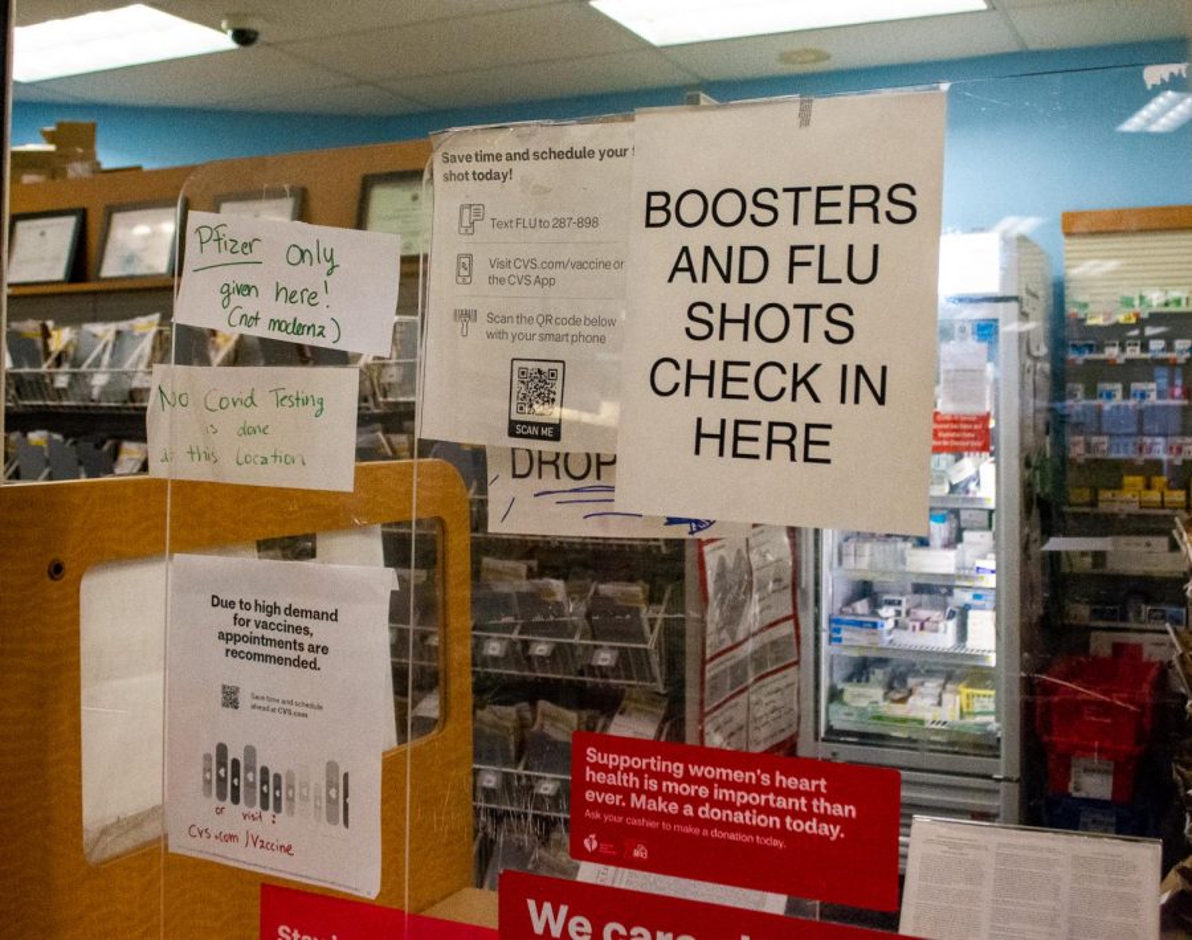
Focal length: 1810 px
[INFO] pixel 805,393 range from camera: 1415 mm
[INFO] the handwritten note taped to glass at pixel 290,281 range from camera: 1611 mm
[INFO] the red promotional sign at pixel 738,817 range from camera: 1430 mm
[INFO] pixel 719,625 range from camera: 1524 mm
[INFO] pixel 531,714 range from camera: 1636 mm
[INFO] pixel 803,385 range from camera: 1417 mm
